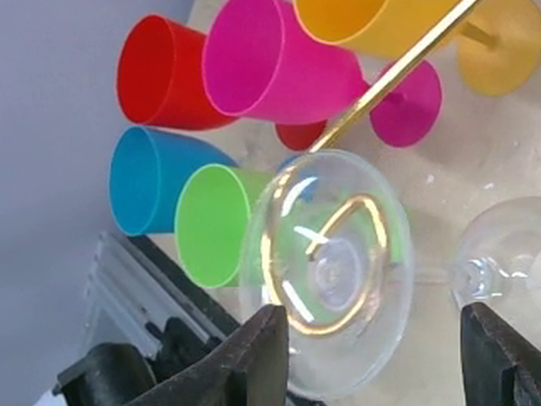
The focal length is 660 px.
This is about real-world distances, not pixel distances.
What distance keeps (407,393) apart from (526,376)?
17.59 inches

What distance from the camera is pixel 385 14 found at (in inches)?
13.61

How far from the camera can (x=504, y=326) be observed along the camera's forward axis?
0.118 m

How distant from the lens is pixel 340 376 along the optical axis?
0.556ft

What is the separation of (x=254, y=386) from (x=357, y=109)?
0.106 meters

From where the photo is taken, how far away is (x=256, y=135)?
690mm

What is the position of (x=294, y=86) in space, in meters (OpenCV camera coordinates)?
(0.016, -0.072, 0.419)

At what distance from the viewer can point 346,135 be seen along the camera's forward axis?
58.9cm

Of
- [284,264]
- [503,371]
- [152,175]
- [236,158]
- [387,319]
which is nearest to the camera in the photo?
[503,371]

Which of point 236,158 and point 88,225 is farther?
point 88,225

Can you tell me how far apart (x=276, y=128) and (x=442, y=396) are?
30.5 centimetres

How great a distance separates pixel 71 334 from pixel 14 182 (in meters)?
0.242

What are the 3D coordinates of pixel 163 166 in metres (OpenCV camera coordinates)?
(-0.076, -0.026, 0.503)

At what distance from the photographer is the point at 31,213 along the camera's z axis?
0.841 metres

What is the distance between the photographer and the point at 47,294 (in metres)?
0.897

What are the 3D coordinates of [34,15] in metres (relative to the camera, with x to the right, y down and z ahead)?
(-0.245, -0.196, 0.753)

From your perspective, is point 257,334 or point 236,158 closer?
point 257,334

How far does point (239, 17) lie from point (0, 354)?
629mm

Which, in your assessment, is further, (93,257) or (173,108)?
(93,257)

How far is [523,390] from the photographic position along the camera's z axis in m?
0.086

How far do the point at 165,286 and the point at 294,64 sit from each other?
45.5 cm

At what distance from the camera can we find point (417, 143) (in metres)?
0.525

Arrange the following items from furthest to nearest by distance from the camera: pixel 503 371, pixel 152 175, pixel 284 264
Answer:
pixel 152 175 → pixel 284 264 → pixel 503 371
